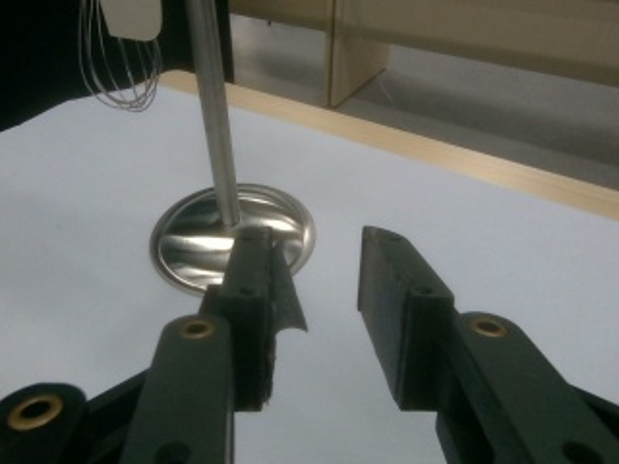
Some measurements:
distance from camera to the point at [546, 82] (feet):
7.3
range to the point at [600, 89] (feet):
7.1
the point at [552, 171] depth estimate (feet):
5.4
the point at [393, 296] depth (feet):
0.3
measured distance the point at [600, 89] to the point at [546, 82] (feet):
0.8
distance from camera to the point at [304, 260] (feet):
1.2
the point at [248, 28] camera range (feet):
8.7
